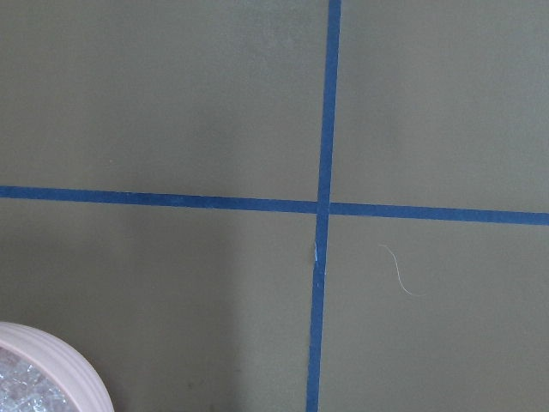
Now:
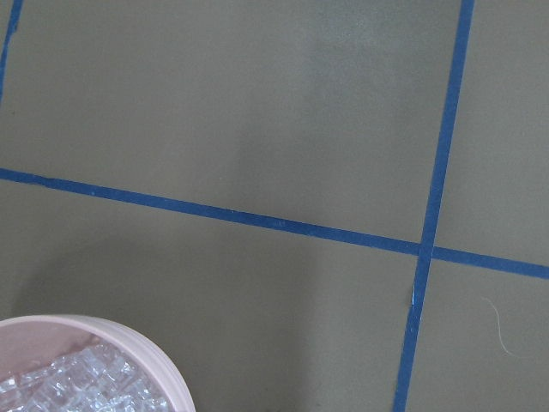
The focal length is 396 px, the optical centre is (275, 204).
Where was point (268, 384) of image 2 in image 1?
[188, 359]
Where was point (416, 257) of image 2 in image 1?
[315, 215]
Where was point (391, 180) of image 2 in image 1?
[283, 143]
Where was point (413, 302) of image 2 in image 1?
[316, 259]
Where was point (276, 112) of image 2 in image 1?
[160, 86]
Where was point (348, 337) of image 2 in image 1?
[259, 301]
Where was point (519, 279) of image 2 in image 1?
[411, 223]
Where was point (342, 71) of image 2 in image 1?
[222, 37]
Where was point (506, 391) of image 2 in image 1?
[410, 329]
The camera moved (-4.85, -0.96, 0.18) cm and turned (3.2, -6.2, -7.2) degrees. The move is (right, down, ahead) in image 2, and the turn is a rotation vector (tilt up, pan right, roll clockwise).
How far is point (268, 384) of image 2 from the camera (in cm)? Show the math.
Match in image 1: (188, 359)
Lens distortion: small
Corrected for the turn = (188, 359) rotated by (-3.2, 6.2, 7.2) degrees = (210, 372)
Shift in x = 210 - 268 = -58 px
Pixels from centre = 210 - 275 = -65 px
Depth = (focal length * move right - pixels from centre * move ahead) / shift = (396 * (-4.85) - (-65) * 0.18) / (-58) = (-1920.6 - (-11.7)) / (-58) = -1908.9 / (-58) = 32.9 cm
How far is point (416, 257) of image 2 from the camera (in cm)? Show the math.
Match in image 1: (315, 215)
Lens distortion: small
Corrected for the turn = (315, 215) rotated by (-3.2, 6.2, 7.2) degrees = (356, 245)
Shift in x = 356 - 416 = -60 px
Pixels from centre = 356 - 275 = 81 px
Depth = (focal length * move right - pixels from centre * move ahead) / shift = (396 * (-4.85) - 81 * 0.18) / (-60) = (-1920.6 - 14.58) / (-60) = -1935.18 / (-60) = 32.3 cm
